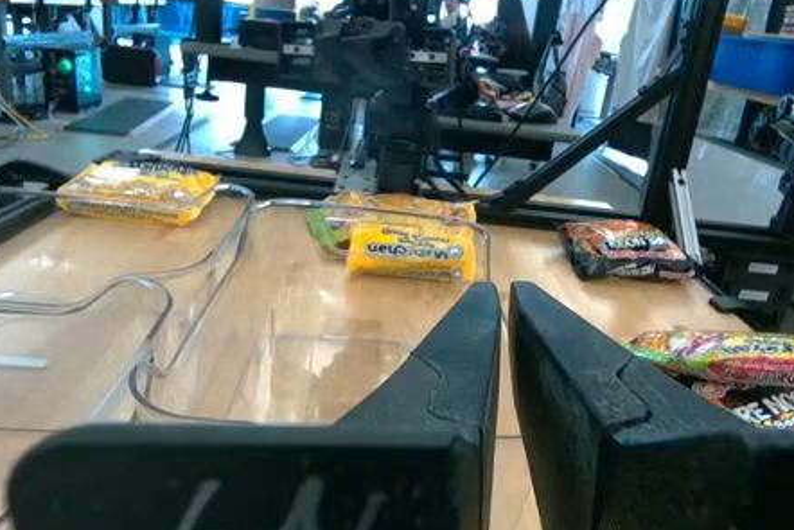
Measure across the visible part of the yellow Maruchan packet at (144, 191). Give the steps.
Actual span: about 14.9 cm
Endpoints: (67, 183), (210, 198)
Apparent span = sqrt((210 - 67)^2 + (198 - 183)^2) = 144 px
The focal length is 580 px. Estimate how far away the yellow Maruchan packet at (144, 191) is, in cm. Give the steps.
Depth = focal length * actual span / apparent span = 580 * 14.9 / 144 = 60.0 cm
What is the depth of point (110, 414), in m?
0.333
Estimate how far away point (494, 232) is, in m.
0.735
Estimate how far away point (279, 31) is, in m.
1.162
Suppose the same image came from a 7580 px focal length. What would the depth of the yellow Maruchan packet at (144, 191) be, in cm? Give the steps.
Depth = focal length * actual span / apparent span = 7580 * 14.9 / 144 = 784.3 cm
